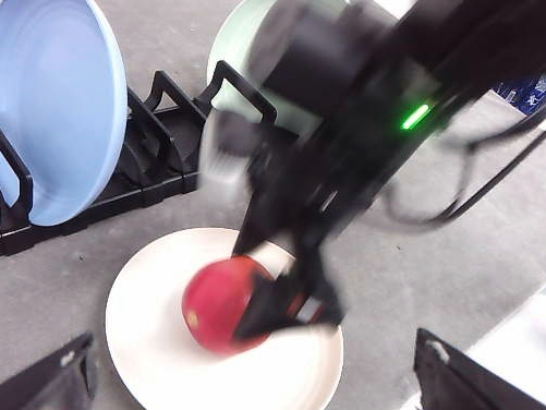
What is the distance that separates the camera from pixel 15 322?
0.381 metres

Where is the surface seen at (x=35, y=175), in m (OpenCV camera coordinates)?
(-0.215, -0.027, 0.446)

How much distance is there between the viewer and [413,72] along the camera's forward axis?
0.262 m

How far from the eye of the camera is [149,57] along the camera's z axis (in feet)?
2.282

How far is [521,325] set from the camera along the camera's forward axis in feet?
1.835

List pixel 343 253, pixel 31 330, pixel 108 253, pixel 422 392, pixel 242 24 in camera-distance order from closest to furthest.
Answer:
pixel 422 392 → pixel 31 330 → pixel 108 253 → pixel 343 253 → pixel 242 24

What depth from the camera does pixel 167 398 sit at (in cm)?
36.8

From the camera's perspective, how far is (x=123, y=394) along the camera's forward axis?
369 millimetres

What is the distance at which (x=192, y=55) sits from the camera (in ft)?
2.413

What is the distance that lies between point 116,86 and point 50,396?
1.010 ft

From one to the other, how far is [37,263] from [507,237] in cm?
56.9

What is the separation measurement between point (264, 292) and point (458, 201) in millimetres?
426

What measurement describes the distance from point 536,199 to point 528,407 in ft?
2.471

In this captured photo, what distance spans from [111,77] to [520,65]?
0.272 m

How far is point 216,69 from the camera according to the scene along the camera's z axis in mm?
602

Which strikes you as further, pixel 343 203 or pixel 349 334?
pixel 349 334

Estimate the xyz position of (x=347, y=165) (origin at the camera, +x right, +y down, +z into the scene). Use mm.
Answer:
(43, -23, 293)

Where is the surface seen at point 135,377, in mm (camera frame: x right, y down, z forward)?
(-104, 131, 368)

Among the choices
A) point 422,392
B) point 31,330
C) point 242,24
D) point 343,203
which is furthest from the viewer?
point 242,24

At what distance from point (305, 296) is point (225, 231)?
175 mm

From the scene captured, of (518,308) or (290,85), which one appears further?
(518,308)

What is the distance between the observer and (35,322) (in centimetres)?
38.7

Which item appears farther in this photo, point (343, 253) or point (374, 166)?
point (343, 253)
